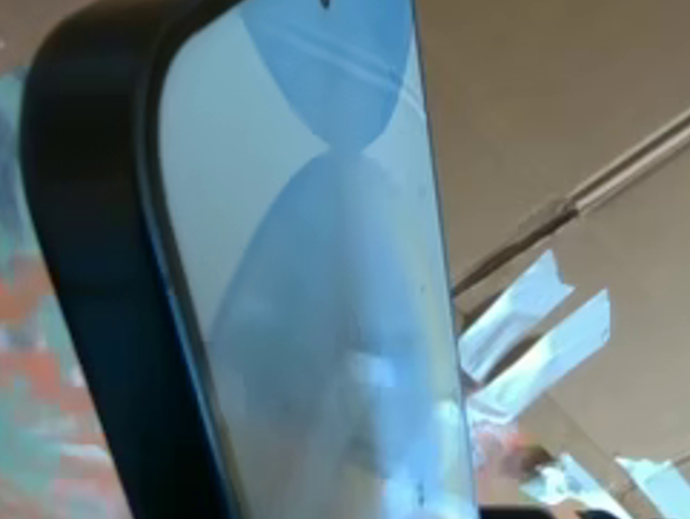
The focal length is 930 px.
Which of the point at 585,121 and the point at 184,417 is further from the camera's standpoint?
the point at 585,121

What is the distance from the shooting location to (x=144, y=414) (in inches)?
2.40

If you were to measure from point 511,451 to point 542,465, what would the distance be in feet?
0.131

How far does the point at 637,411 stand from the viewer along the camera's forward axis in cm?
99.1

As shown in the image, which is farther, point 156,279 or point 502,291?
point 502,291

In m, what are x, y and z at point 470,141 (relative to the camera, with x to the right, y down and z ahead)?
(0.121, -0.112, 0.885)

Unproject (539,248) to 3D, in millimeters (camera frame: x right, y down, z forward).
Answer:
(195, -11, 923)

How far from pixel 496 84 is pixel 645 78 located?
0.432ft

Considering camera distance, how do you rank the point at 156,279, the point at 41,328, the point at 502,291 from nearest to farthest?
the point at 156,279, the point at 502,291, the point at 41,328

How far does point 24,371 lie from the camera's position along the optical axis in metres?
1.222

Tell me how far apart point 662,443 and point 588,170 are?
0.338m

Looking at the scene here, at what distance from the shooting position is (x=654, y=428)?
0.996m

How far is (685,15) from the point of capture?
0.765m

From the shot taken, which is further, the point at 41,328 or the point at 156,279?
the point at 41,328

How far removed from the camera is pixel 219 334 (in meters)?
0.063

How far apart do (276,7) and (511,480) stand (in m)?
1.081

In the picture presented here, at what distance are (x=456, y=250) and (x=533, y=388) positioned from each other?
186 millimetres

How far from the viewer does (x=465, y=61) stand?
84.5 cm

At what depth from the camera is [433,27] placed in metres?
0.837

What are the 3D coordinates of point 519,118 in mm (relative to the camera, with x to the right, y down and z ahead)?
(163, -130, 858)

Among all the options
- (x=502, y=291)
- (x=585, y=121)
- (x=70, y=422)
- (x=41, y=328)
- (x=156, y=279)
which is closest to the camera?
(x=156, y=279)

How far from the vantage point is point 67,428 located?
4.129 ft
